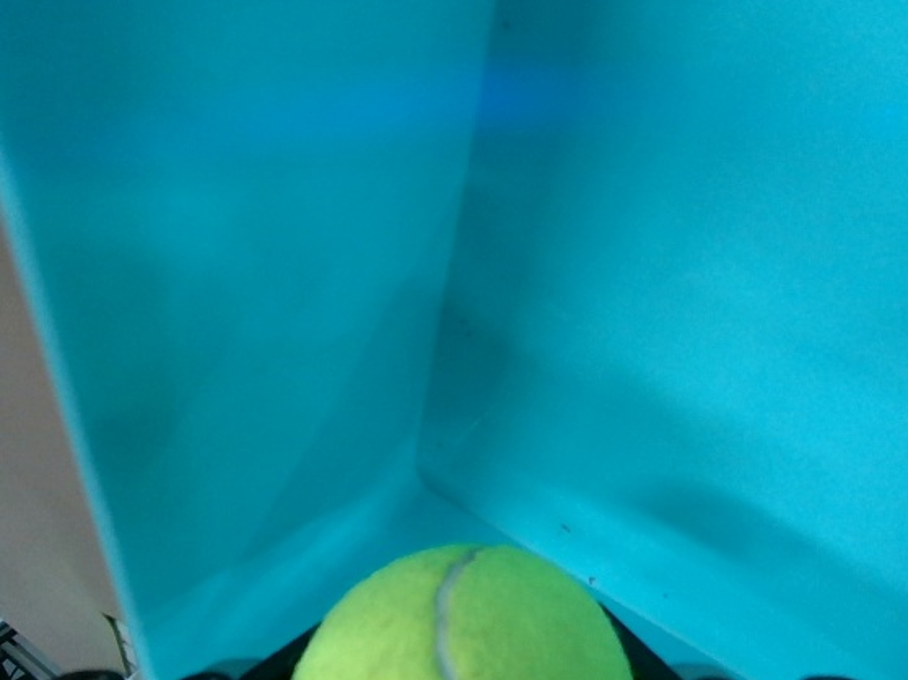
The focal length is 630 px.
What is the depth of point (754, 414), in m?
0.161
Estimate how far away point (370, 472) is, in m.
0.205
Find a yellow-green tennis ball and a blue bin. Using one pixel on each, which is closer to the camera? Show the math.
Yellow-green tennis ball: at (467, 661), depth ≈ 9.7 cm
Blue bin: at (648, 288), depth ≈ 15.8 cm
Comparison: 9.7 < 15.8
Answer: yellow-green tennis ball
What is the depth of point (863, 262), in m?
0.132
